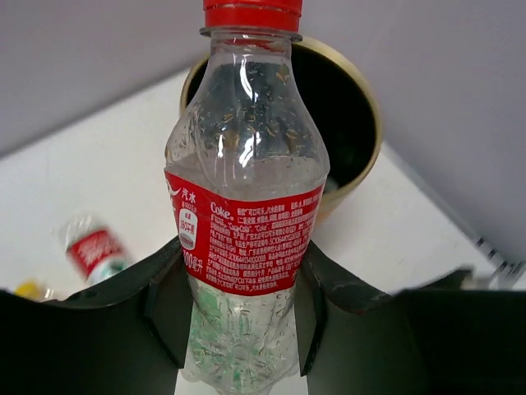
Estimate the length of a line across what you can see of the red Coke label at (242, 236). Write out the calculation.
Physical span ≈ 4.4 cm
Edge pixels: (178, 231), (307, 242)
Span in the image = sqrt((307 - 178)^2 + (242 - 231)^2) = 129 px
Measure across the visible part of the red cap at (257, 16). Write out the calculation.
Physical span ≈ 2.8 cm
Edge pixels: (205, 16), (300, 16)
Span in the image = 300 - 205 = 95 px
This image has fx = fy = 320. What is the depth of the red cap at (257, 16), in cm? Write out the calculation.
Depth = focal length * physical span / span in the image = 320 * 2.8 / 95 = 9.4 cm
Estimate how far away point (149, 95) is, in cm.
63.2
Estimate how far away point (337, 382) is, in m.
0.074
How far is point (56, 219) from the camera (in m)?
0.518
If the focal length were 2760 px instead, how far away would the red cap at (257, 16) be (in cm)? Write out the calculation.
Depth = focal length * physical span / span in the image = 2760 * 2.8 / 95 = 81.3 cm
